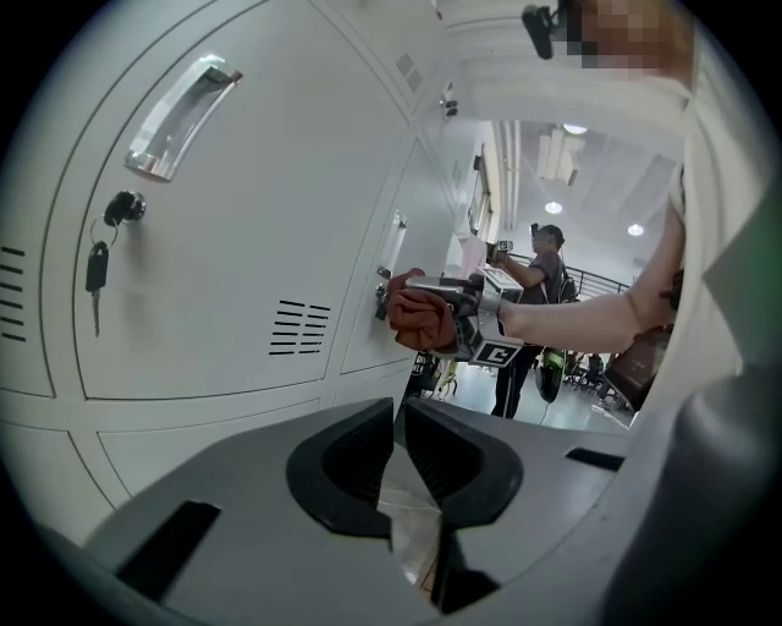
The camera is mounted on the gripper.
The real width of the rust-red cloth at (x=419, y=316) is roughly nine centimetres.
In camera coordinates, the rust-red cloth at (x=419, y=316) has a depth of twenty-five centimetres.
